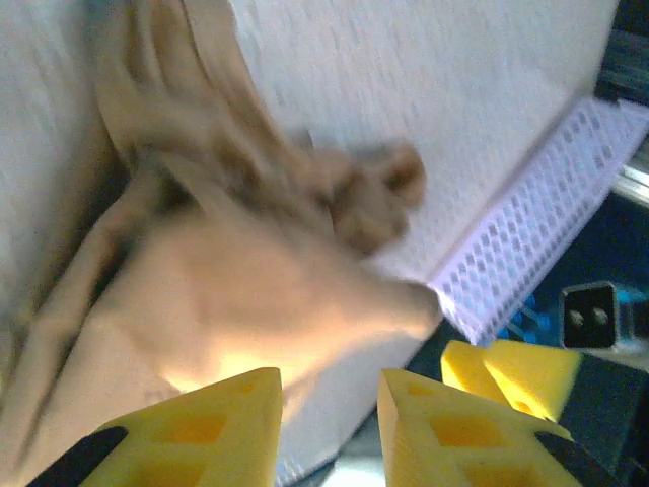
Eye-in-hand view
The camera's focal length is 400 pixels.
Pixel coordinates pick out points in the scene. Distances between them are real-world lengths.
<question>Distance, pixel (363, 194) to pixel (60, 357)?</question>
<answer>16.3 cm</answer>
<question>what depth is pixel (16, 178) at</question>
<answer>11.0 cm</answer>
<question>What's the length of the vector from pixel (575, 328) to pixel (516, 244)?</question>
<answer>21.6 cm</answer>
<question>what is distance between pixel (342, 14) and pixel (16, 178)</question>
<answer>13.0 cm</answer>
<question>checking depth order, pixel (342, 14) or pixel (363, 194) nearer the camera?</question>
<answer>pixel (342, 14)</answer>
